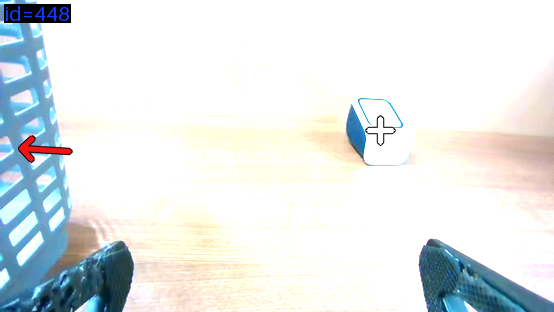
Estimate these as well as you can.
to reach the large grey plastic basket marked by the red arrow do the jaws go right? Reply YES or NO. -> NO.
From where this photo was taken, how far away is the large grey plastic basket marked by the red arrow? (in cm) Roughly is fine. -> 20 centimeters.
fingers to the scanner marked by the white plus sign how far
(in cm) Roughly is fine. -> 43 centimeters.
